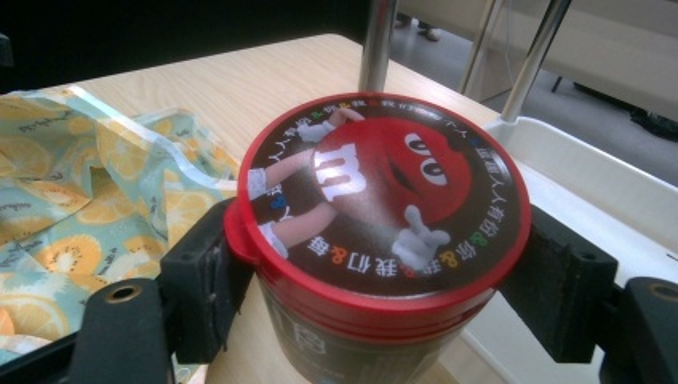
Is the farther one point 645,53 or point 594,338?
point 645,53

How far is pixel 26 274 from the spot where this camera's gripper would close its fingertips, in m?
0.194

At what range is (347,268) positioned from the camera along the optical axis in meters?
0.064

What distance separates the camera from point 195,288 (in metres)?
0.067

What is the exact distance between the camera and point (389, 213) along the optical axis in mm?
73

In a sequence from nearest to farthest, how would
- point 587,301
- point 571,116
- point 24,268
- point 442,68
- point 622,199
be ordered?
point 587,301 < point 24,268 < point 622,199 < point 571,116 < point 442,68

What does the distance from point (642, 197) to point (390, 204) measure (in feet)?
0.887

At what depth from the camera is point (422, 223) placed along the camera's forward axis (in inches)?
2.83

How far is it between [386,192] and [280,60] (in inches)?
19.67

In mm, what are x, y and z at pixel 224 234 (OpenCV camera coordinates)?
(-25, 10, 78)

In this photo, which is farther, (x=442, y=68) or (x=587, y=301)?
(x=442, y=68)

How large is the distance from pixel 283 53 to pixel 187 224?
16.77 inches

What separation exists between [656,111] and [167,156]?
65.98 inches

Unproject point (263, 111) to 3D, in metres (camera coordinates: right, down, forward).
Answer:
(-0.089, -0.095, 0.411)

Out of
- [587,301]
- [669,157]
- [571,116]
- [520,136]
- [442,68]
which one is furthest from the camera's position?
[442,68]

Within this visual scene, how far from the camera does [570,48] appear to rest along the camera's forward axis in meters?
1.415

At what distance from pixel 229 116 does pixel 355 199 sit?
358mm

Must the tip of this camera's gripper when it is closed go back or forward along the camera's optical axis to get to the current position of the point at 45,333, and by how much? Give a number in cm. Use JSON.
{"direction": "forward", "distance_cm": 6.0}

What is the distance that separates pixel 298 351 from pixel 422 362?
0.099 feet

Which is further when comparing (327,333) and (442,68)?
(442,68)

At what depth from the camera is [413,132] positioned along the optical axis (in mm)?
90

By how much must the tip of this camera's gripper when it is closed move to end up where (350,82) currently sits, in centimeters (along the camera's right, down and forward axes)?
(0.9, -16.0, 37.4)

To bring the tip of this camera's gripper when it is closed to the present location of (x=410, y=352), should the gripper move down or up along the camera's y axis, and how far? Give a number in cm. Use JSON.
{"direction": "down", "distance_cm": 2.7}

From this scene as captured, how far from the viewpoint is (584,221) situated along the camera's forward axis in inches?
10.32

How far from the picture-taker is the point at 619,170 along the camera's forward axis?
255mm

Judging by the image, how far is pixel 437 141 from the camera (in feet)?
0.289

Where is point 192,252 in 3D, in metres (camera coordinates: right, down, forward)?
(-0.029, 0.012, 0.069)
